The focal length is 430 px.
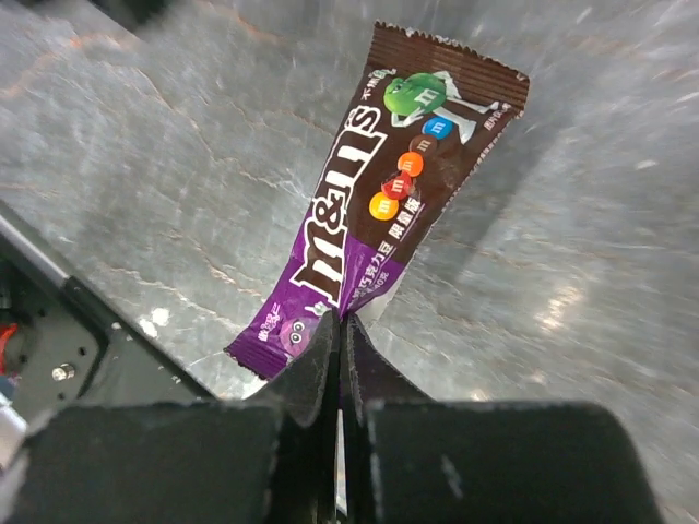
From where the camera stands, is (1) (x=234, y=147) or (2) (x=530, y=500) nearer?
(2) (x=530, y=500)

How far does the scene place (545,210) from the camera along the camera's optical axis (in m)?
0.176

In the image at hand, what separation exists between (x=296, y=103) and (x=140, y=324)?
6.40 inches

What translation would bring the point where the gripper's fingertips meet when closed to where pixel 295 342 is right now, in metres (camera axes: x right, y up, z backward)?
(-0.016, -0.007, 0.000)

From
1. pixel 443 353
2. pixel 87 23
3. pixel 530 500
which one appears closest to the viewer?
pixel 530 500

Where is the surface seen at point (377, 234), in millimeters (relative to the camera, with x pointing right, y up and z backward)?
(10, 9, -137)

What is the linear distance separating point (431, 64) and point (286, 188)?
0.326ft

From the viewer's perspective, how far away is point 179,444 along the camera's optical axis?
3.2 cm

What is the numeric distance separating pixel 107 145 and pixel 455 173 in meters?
0.216

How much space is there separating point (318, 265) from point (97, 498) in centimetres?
12.1

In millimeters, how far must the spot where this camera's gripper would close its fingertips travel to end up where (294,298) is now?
19

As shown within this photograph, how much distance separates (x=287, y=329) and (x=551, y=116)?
0.134 m

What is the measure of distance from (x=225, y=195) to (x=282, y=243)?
0.137ft

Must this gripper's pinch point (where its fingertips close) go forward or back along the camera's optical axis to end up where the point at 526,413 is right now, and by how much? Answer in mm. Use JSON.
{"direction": "back", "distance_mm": 116}

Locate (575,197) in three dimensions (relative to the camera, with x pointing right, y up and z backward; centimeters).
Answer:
(9.2, 2.7, -17.2)

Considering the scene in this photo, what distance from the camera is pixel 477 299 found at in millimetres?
190

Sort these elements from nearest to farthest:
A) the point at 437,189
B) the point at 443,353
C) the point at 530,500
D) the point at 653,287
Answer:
1. the point at 530,500
2. the point at 437,189
3. the point at 653,287
4. the point at 443,353

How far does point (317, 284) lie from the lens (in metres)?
0.149

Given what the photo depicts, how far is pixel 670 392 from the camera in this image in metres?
0.169

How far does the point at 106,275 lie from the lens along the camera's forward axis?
26.4cm

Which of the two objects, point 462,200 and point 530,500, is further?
point 462,200

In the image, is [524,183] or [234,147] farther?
[234,147]

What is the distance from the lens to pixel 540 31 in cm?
16.9

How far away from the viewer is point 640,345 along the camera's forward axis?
0.560 feet

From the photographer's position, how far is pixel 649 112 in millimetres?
160

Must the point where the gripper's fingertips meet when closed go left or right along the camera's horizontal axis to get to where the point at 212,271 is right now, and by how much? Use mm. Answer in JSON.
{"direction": "left", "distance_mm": 73}

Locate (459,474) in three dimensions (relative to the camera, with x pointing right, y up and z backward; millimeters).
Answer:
(8, -15, -30)
